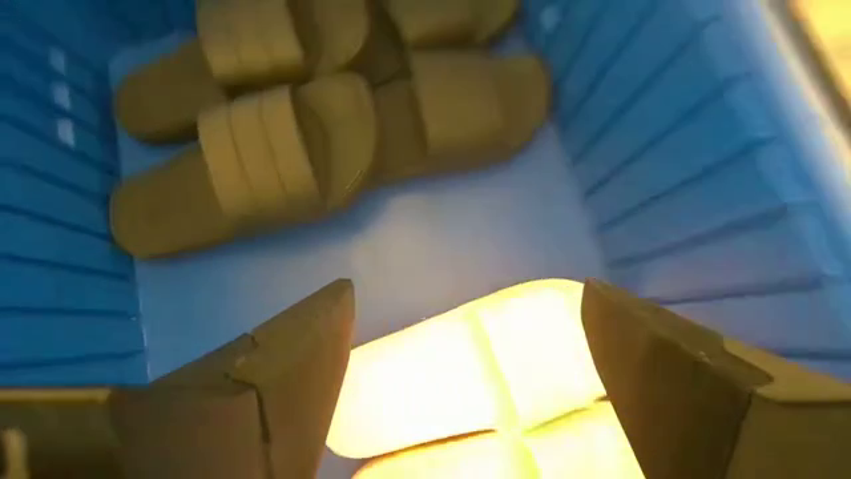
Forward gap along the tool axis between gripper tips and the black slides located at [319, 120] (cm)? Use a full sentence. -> For the fingertips to be even with the black slides located at [319, 120], the arm must advance 23.4 cm.
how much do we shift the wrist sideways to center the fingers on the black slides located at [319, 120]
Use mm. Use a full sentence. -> To line the gripper up with the black slides located at [319, 120], it needs to move 89 mm to the left.
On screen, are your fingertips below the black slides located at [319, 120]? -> Yes.
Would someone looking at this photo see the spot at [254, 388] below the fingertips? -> Yes.
